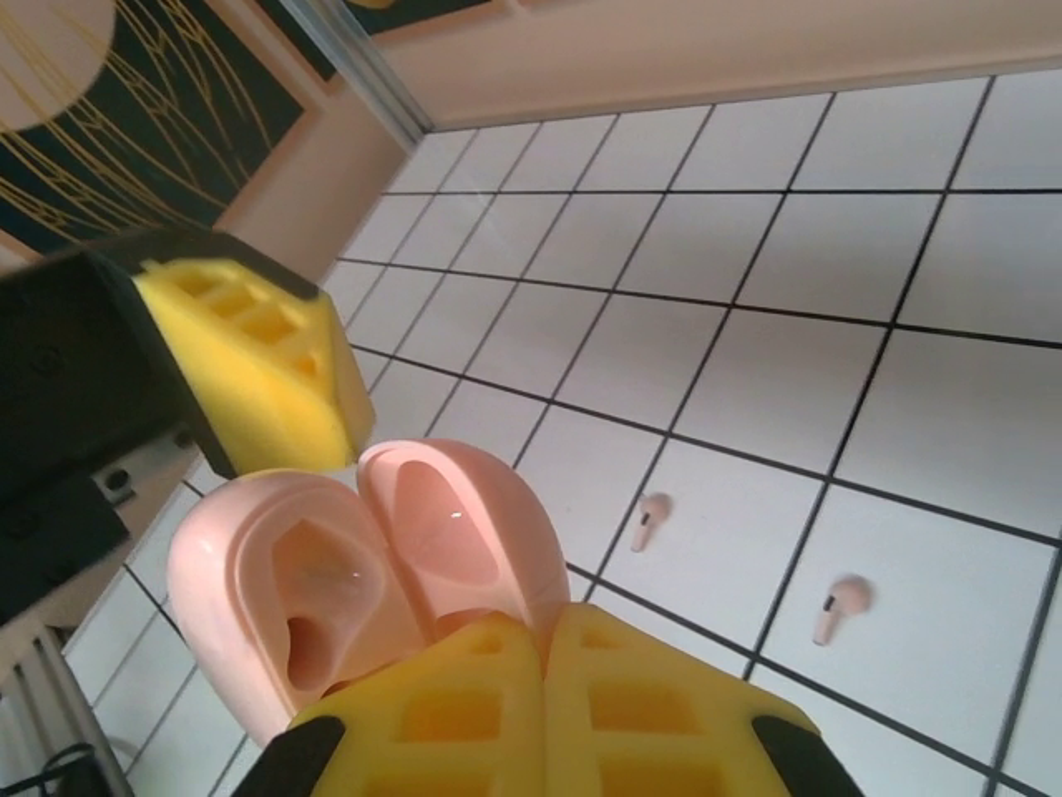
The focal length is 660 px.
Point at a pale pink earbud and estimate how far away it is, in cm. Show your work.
Position in the image: (850, 596)
Edge pixels: (815, 628), (869, 581)
Size in the image = sqrt((869 - 815)**2 + (628 - 581)**2) = 72 px
True size ~ 3.4 cm
Depth = focal length * true size / size in the image = 660 * 3.4 / 72 = 31.2 cm
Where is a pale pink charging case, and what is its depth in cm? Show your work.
Position in the image: (307, 581)
Edge pixels: (185, 635), (542, 509)
Size in the image = sqrt((542 - 185)**2 + (635 - 509)**2) = 379 px
True size ~ 5.0 cm
Depth = focal length * true size / size in the image = 660 * 5.0 / 379 = 8.7 cm
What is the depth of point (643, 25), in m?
0.564
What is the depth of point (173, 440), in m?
0.178
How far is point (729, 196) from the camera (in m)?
0.489
